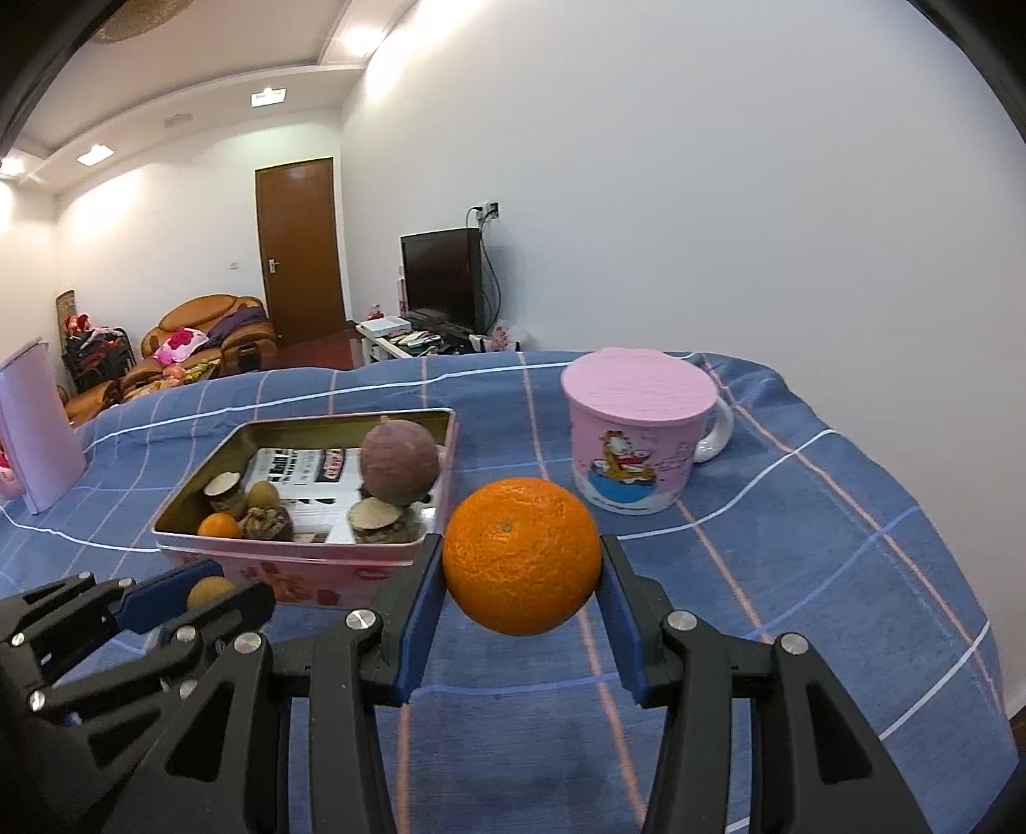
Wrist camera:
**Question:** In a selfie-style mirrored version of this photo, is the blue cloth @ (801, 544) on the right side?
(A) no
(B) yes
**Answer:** A

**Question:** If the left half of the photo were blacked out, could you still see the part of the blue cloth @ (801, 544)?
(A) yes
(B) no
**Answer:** A

